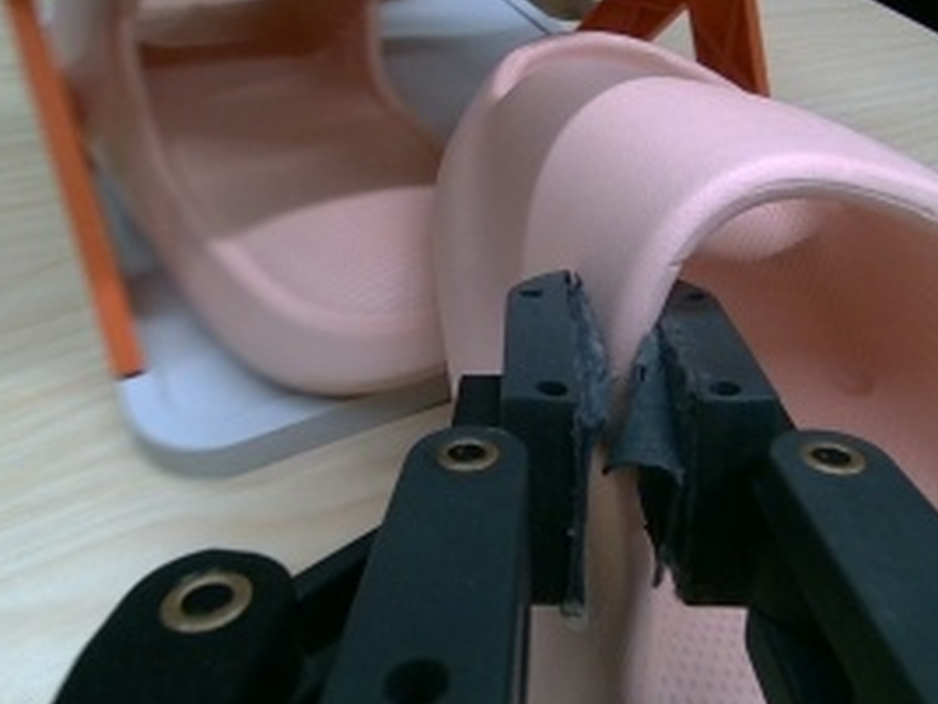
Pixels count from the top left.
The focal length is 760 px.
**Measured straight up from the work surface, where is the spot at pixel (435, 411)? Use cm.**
0.0

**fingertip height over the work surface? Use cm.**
9.1

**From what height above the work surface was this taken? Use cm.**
17.1

